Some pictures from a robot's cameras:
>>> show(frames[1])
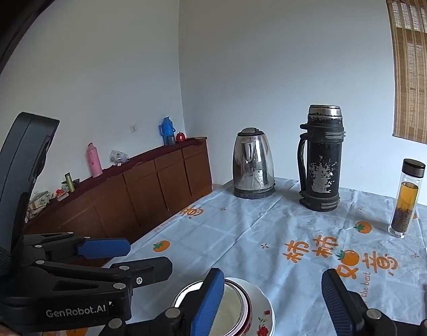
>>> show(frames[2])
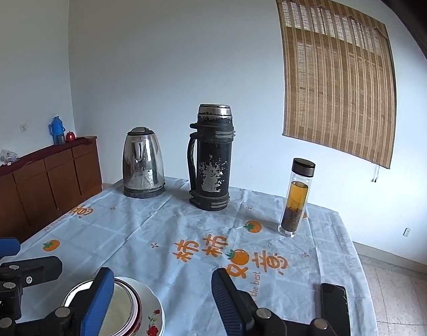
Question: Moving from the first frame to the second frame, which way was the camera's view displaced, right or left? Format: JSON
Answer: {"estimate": "right"}

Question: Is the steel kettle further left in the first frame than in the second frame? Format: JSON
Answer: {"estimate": "no"}

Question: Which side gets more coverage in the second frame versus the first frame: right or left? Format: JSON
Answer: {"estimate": "right"}

